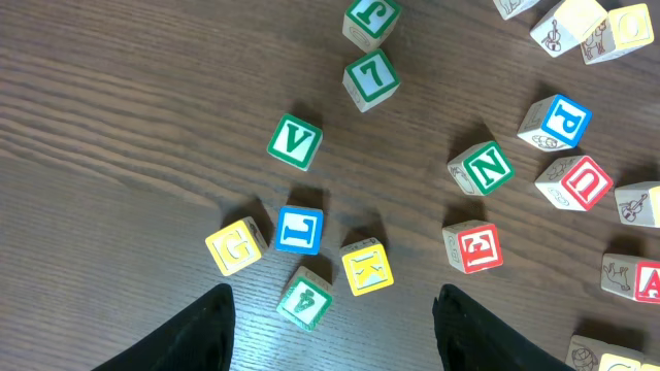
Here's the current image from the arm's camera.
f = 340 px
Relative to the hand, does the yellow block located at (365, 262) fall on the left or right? right
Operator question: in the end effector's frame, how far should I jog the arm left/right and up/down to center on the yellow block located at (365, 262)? right by 0.023 m, then down by 0.078 m
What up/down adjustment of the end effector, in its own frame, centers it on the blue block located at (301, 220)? down by 0.051 m
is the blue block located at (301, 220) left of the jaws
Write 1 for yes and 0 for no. 1
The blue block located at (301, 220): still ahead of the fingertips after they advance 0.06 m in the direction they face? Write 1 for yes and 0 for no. 1
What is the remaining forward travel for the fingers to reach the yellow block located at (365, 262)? ~0.116 m
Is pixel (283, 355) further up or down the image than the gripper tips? down
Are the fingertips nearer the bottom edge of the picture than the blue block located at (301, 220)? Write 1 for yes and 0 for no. 1
